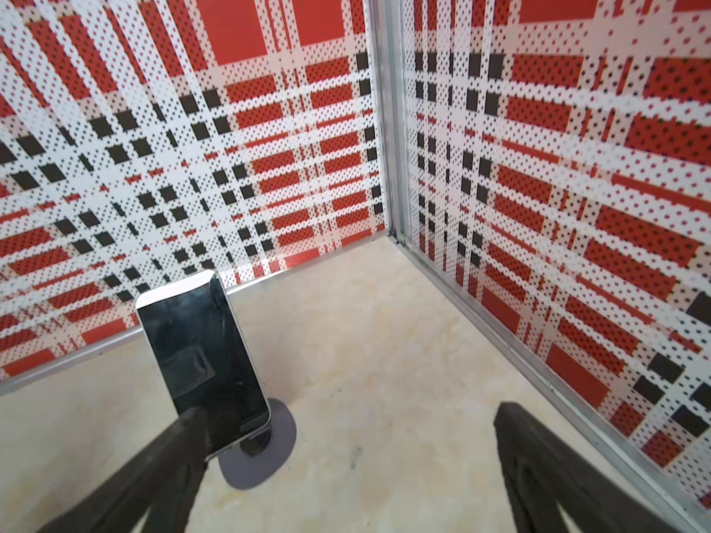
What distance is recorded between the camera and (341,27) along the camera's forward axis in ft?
1.37

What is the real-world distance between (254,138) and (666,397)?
555mm

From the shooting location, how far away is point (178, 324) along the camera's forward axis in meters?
0.26

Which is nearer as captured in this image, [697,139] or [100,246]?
[697,139]

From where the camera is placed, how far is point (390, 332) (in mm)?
410

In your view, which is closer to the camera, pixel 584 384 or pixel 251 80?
pixel 584 384

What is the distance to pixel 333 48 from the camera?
1.403ft

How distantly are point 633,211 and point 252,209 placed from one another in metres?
0.49

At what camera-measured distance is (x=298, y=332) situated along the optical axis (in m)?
0.43

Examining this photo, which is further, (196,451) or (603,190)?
(603,190)

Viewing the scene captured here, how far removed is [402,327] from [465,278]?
0.16 m

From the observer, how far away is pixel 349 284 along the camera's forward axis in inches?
19.38

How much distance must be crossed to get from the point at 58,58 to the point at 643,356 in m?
0.67

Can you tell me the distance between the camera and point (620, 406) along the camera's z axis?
1.055ft

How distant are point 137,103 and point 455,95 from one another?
1.338ft

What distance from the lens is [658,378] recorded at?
27.5cm

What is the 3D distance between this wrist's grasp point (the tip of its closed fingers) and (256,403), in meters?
0.22

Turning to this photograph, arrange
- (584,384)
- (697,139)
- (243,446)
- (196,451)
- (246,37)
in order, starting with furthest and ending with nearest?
(246,37) > (584,384) > (243,446) > (697,139) > (196,451)

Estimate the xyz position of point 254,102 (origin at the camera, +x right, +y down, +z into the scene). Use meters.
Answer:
(-0.147, -0.222, 0.427)

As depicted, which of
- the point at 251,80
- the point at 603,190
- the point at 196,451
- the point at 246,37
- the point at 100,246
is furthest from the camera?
the point at 100,246

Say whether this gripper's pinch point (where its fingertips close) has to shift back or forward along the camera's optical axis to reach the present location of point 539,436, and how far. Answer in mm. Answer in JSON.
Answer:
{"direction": "back", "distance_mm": 17}

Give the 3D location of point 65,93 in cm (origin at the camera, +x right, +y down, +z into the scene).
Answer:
(-34.5, -19.2, 34.4)

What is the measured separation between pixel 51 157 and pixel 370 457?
0.51 metres

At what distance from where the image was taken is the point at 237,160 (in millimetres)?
463

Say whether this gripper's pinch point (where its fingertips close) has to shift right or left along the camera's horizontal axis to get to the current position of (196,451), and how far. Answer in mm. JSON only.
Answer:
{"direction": "left", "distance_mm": 47}

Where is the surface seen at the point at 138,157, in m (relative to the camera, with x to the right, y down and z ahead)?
(-0.304, -0.143, 0.408)

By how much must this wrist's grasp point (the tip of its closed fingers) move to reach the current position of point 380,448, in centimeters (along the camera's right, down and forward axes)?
(2.6, 12.3, 21.0)
